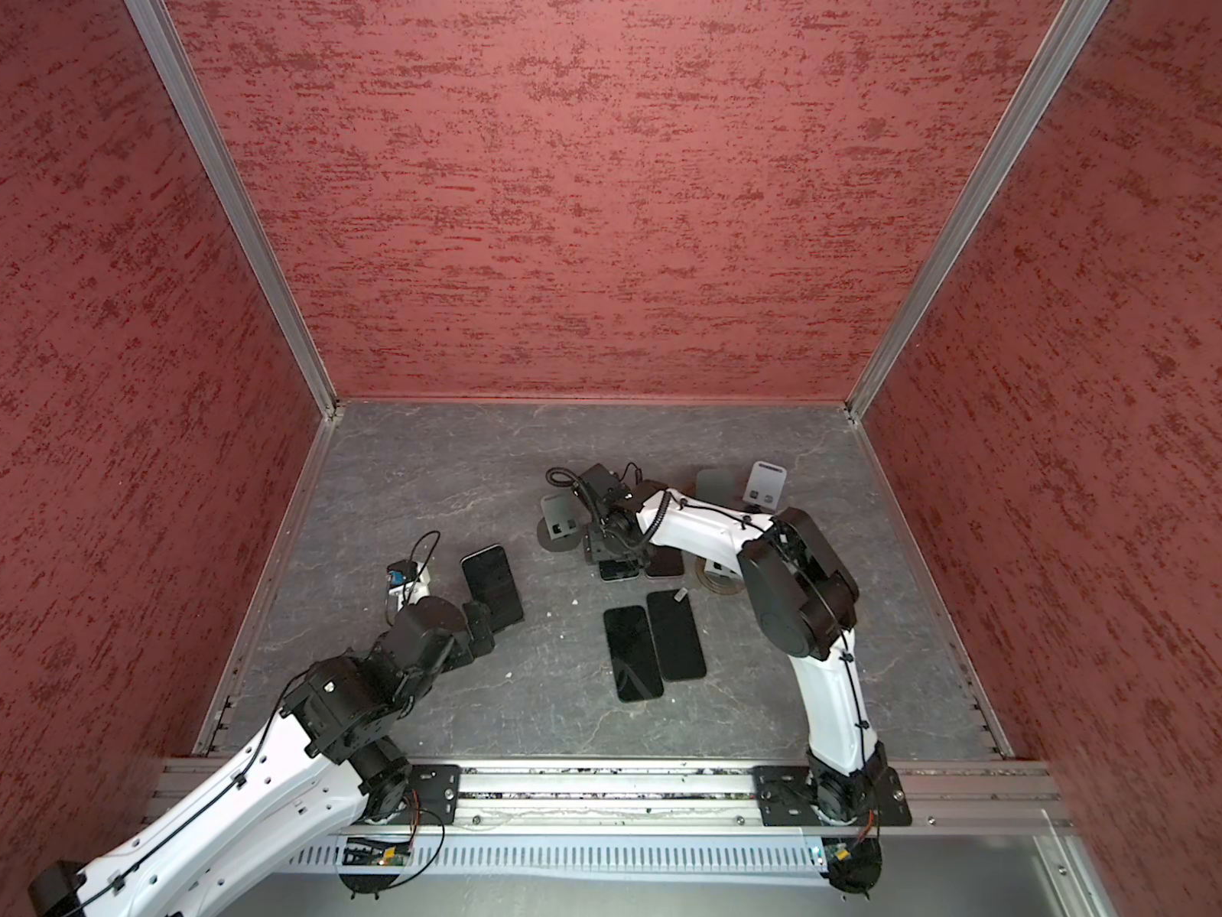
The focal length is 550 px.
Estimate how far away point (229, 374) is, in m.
0.914
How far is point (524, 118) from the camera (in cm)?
81.2
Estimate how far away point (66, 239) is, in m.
0.619
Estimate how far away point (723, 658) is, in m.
0.881
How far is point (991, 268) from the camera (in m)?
0.891
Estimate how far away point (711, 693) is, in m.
0.845
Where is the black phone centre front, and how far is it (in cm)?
(676, 629), 90.3 cm
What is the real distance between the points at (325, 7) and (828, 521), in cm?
112.1
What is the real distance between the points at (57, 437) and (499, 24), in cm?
72.7
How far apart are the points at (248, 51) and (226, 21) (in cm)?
3.6
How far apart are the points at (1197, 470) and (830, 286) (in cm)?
58.3
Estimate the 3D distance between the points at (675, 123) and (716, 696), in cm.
86.0
